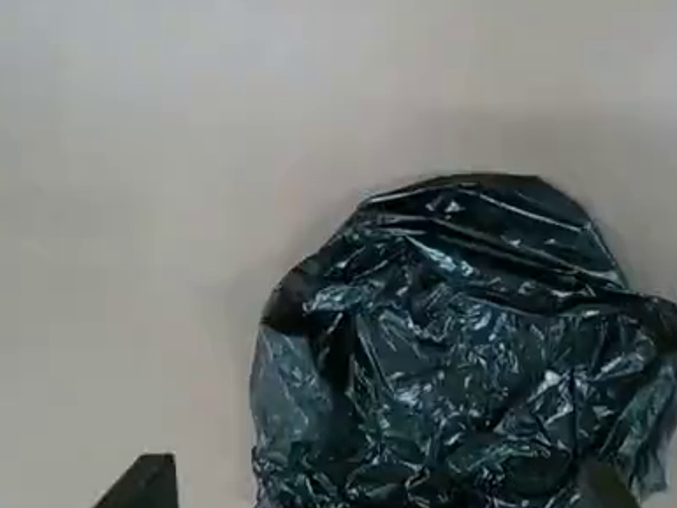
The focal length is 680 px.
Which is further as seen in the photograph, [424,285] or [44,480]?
[44,480]

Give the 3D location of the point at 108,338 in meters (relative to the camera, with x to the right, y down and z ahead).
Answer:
(-0.183, 0.068, 0.574)

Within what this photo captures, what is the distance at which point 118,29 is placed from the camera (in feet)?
1.67

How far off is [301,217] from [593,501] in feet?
1.38

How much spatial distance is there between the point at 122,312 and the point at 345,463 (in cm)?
21.9

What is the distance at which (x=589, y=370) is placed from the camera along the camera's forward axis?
512 mm

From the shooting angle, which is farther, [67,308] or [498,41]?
[67,308]

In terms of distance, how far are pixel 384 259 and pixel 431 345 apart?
8.8cm

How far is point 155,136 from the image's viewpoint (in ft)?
1.73

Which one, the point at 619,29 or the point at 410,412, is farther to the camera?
the point at 410,412

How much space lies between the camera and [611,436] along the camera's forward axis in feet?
1.70

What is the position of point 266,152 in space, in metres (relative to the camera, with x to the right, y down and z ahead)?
(-0.052, -0.076, 0.519)

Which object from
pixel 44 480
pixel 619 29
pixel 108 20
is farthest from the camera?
pixel 44 480

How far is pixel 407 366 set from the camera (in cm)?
53.7

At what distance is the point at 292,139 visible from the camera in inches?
20.23

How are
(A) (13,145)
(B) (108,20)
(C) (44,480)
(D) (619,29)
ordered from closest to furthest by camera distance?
(D) (619,29)
(B) (108,20)
(A) (13,145)
(C) (44,480)

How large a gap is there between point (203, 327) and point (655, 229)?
0.36m

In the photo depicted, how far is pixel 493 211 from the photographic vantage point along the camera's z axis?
0.47m

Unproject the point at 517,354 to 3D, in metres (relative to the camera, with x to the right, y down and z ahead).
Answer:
(0.141, 0.078, 0.522)

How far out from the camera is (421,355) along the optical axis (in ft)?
1.75

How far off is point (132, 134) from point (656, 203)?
397 mm

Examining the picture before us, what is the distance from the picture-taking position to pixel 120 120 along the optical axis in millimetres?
527

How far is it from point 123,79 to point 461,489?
417 mm
